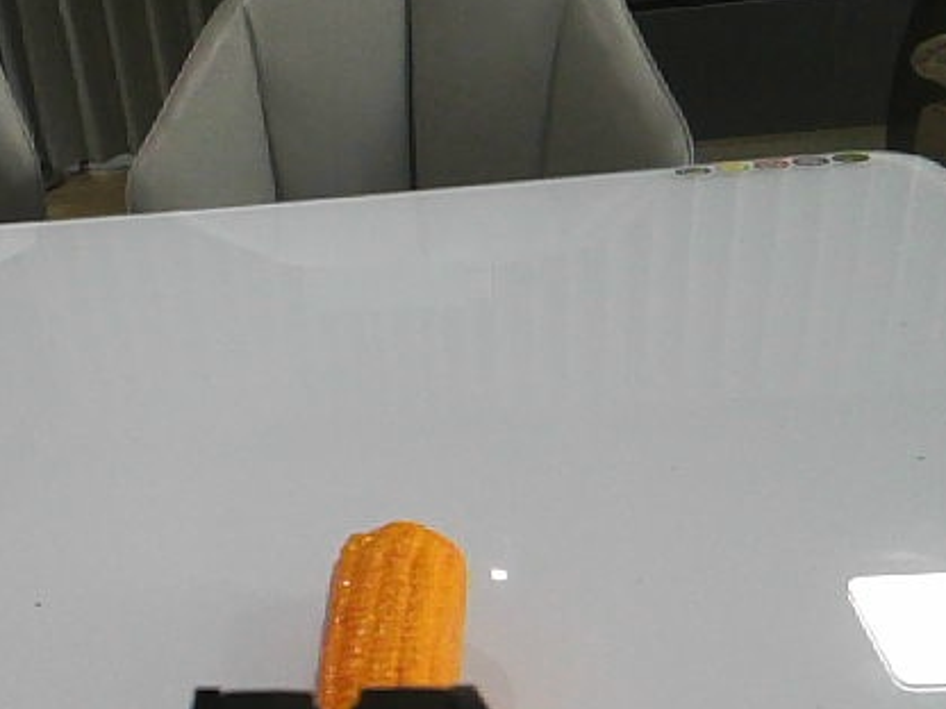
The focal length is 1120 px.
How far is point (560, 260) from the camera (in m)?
0.72
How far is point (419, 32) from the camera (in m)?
1.02
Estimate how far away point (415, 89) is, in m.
1.03
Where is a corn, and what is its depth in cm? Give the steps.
Location: (394, 598)
Edge pixels: (321, 636), (463, 650)
Apparent size = √((463 − 321)² + (650 − 636)²) = 143 px
True size ≈ 4.6 cm
Depth = focal length × true size ÷ apparent size = 1120 × 4.6 ÷ 143 = 36.0 cm
